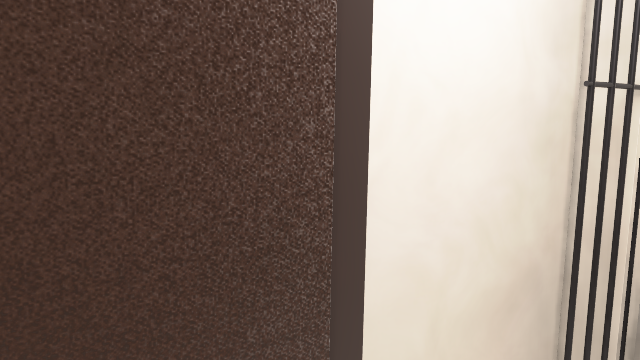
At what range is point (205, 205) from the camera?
41.06 inches

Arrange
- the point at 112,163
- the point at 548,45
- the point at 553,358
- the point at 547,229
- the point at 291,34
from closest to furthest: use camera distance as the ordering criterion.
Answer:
the point at 112,163 → the point at 291,34 → the point at 548,45 → the point at 547,229 → the point at 553,358

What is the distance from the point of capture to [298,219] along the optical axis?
3.831ft

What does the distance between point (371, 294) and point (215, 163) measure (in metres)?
0.85

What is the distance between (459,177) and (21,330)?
1407mm

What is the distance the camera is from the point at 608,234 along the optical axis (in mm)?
2121

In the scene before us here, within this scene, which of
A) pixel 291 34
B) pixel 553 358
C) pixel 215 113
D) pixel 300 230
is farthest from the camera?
pixel 553 358

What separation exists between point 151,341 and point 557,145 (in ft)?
5.84

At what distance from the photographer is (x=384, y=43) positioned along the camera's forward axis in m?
1.59

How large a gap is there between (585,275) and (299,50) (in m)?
1.73

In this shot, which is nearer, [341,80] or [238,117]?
[238,117]

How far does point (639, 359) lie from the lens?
219.5cm

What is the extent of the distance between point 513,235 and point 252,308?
1298 millimetres

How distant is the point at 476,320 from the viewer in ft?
6.57

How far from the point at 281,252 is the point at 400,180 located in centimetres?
66.3

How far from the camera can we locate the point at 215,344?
109.3 cm

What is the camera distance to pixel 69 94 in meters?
0.89

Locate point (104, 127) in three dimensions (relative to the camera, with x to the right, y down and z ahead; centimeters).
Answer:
(-37.6, -9.2, 92.1)

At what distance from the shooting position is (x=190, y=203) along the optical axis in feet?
3.36

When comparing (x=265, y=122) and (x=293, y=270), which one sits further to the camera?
(x=293, y=270)

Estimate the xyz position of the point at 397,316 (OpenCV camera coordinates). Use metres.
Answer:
(0.260, 0.457, 1.767)

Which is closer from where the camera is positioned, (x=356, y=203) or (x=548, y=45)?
(x=356, y=203)

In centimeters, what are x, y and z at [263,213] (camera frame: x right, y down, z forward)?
(-12.0, 7.1, 111.7)
